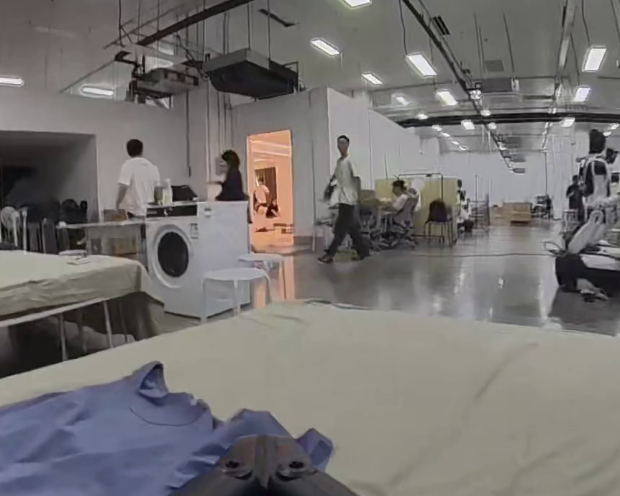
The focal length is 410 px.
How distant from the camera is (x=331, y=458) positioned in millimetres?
482

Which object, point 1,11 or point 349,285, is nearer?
point 349,285

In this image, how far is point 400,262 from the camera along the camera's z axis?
5.847m

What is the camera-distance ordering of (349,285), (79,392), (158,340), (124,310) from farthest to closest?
1. (349,285)
2. (124,310)
3. (158,340)
4. (79,392)

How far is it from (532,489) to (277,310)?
0.993 meters

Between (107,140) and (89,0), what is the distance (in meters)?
2.994

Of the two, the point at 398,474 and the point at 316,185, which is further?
the point at 316,185

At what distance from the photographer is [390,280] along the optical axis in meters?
4.558

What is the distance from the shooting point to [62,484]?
1.179 ft

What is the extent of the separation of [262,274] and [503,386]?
5.332ft

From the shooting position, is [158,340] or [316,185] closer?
[158,340]

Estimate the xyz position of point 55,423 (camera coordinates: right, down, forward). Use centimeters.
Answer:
(-35.7, 24.8, 46.8)

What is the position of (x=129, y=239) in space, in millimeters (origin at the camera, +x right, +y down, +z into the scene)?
(-1561, -85, 3329)

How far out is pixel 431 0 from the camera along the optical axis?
24.176 feet

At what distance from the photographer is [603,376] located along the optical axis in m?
0.675

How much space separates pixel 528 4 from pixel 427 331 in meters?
8.711

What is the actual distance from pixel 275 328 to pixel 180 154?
26.156ft

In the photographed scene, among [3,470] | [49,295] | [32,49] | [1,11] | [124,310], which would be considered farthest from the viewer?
[32,49]

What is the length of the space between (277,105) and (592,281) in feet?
22.024

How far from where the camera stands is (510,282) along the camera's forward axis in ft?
13.717

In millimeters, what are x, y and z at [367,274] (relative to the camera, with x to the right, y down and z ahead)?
(709, 319, 5025)

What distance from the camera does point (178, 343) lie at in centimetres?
96.2

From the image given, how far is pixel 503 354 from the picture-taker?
33.14 inches
